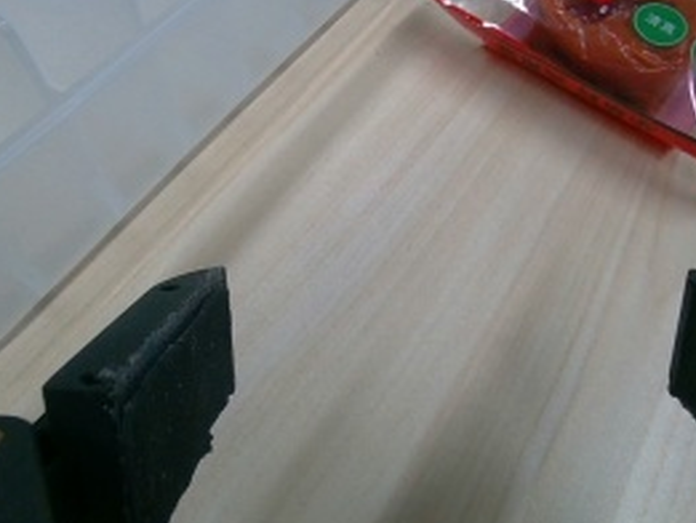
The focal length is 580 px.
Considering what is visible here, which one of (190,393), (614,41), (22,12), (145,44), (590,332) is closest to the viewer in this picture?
(190,393)

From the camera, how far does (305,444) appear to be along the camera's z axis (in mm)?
136

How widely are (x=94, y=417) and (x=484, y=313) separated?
0.351ft

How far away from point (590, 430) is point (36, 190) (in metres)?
0.135

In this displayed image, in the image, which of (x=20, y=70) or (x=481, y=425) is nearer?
(x=481, y=425)

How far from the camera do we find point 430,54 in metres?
0.197

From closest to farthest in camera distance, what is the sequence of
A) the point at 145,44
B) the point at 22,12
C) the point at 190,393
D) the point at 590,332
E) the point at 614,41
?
the point at 190,393 → the point at 145,44 → the point at 590,332 → the point at 614,41 → the point at 22,12

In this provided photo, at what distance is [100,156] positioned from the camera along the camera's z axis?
13.4 centimetres

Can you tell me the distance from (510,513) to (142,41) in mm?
129

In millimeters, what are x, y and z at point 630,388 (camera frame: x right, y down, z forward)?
(72, 32, 141)

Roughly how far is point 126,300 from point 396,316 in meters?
0.069

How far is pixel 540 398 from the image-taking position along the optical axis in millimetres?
140

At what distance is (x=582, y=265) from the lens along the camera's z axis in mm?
158

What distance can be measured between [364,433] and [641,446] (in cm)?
6.8

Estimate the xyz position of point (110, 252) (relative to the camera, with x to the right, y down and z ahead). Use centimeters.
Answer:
(-6.3, -0.2, 16.1)

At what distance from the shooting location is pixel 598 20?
17.6 centimetres

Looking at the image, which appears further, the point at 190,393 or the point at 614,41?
the point at 614,41

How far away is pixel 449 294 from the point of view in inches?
6.05

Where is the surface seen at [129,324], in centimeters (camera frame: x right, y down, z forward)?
(-2.8, 0.8, 7.9)

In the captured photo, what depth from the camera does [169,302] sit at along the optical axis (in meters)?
0.085

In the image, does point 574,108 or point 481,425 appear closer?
point 481,425

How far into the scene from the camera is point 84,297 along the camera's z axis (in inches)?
6.06
